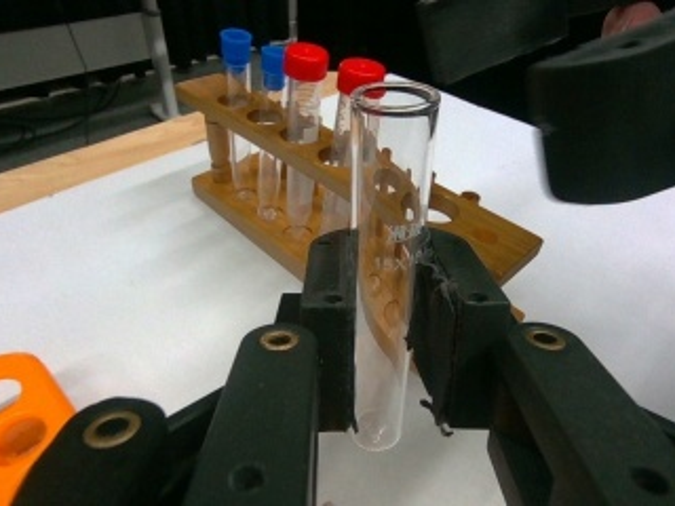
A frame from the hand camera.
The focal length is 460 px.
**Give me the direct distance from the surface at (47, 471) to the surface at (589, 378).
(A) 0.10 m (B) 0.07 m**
B

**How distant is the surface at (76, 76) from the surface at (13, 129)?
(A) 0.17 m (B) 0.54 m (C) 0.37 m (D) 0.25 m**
C

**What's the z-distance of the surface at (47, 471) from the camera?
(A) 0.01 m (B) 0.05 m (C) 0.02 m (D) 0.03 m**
B

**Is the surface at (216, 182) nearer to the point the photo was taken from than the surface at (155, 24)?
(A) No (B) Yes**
B

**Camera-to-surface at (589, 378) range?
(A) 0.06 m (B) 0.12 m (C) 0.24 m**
A

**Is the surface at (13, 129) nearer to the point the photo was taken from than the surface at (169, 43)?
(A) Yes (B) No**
A

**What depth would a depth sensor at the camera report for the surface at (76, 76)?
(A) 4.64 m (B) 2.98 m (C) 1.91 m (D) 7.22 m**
C

